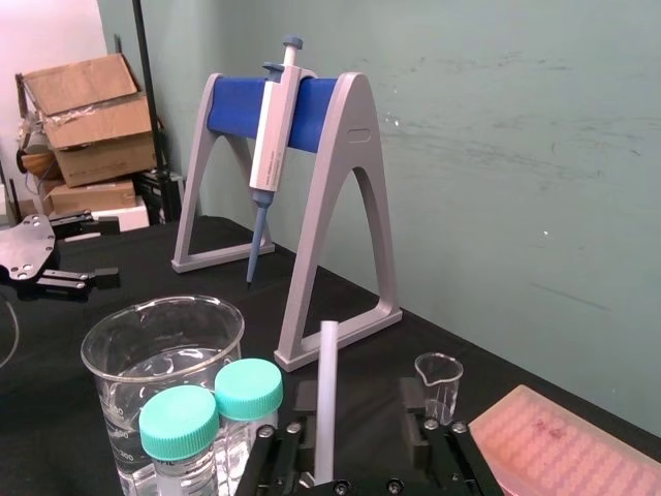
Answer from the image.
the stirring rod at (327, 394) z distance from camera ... 6.7 inches
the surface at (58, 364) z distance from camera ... 15.9 inches
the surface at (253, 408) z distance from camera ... 7.7 inches
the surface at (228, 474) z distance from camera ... 8.0 inches
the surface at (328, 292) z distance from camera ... 21.9 inches
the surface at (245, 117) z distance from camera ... 18.9 inches
